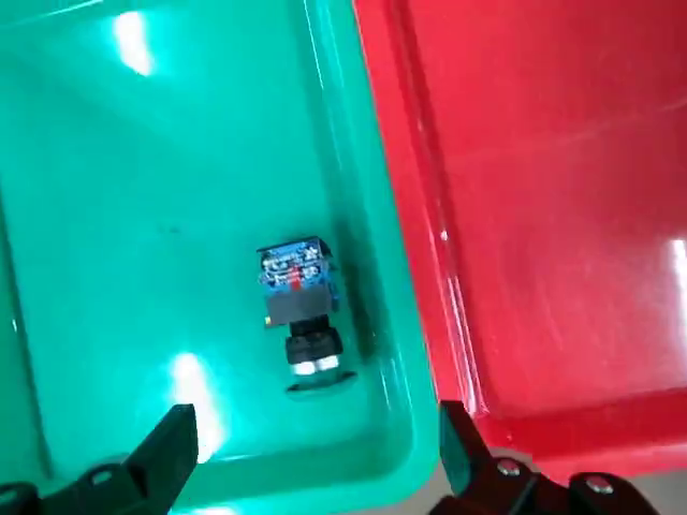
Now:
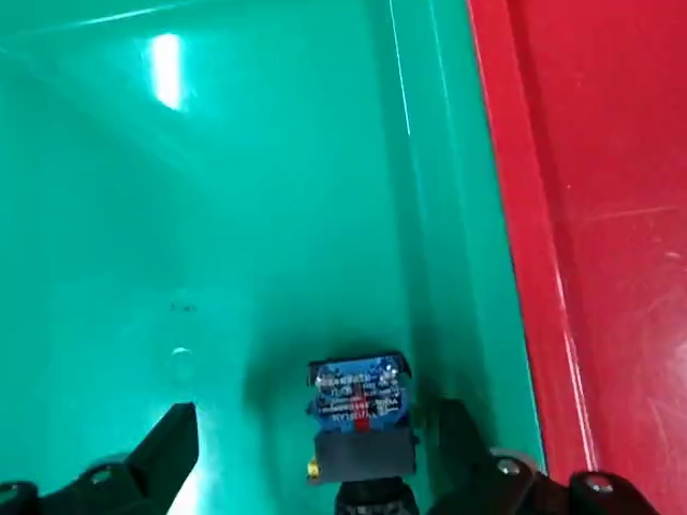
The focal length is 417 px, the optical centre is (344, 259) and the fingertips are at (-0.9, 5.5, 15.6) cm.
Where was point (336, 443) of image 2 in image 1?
[280, 299]
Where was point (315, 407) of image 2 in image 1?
[264, 278]
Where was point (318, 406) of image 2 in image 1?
[265, 277]
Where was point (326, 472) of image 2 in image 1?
[275, 318]
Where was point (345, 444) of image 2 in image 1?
[285, 299]
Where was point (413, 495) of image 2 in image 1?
[336, 329]
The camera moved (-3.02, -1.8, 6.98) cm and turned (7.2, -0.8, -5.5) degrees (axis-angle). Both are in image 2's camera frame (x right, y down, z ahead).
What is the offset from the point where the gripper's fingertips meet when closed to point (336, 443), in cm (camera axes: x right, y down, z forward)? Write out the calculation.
In image 1: (280, 299)
Lens distortion: small
With the camera's turn undone = (280, 299) rotated by (-7.2, 0.8, 5.5) degrees = (279, 346)
Shift in y = 346 − 443 = -97 px
Pixels from centre = 346 − 259 = 87 px
Depth = (focal length × move down − pixels from centre × move ahead) / shift = (417 × (-1.8) − 87 × 6.98) / (-97) = (-750.6 − 607.26) / (-97) = -1357.86 / (-97) = 14.0 cm
Right of the camera = (x − centre x) × depth / focal length = (336 − 344) × 14.0 / 417 = -0.3 cm
Down from the camera = (y − centre y) × depth / focal length = (443 − 259) × 14.0 / 417 = 6.2 cm
From the fingertips = (right, down, depth) − fingertips = (-0.3, 6.2, 14.0) − (-0.9, 5.5, 15.6) = (0.6, 0.7, -1.6) cm
Between the fingers? yes
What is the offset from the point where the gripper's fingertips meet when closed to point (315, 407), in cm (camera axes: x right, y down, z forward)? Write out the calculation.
In image 1: (264, 278)
Lens distortion: small
With the camera's turn undone = (264, 278) rotated by (-7.2, 0.8, 5.5) degrees = (265, 323)
Shift in y = 323 − 407 = -84 px
Pixels from centre = 323 − 259 = 64 px
Depth = (focal length × move down − pixels from centre × move ahead) / shift = (417 × (-1.8) − 64 × 6.98) / (-84) = (-750.6 − 446.72) / (-84) = -1197.32 / (-84) = 14.3 cm
Right of the camera = (x − centre x) × depth / focal length = (315 − 344) × 14.3 / 417 = -1.0 cm
Down from the camera = (y − centre y) × depth / focal length = (407 − 259) × 14.3 / 417 = 5.1 cm
From the fingertips = (right, down, depth) − fingertips = (-1.0, 5.1, 14.3) − (-0.9, 5.5, 15.6) = (-0.1, -0.4, -1.3) cm
Between the fingers? yes
